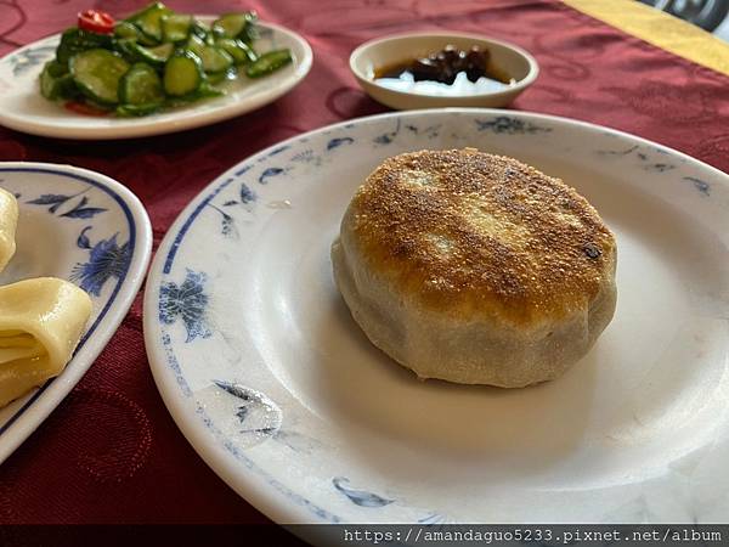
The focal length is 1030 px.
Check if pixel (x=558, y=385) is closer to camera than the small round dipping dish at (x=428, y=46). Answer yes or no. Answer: yes
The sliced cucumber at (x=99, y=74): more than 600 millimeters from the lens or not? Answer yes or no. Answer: no
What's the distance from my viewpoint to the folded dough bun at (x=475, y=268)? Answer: That's 326 millimeters.
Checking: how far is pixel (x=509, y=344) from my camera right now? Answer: 322 millimeters from the camera.
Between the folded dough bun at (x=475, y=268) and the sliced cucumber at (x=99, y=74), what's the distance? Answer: ~222 millimeters
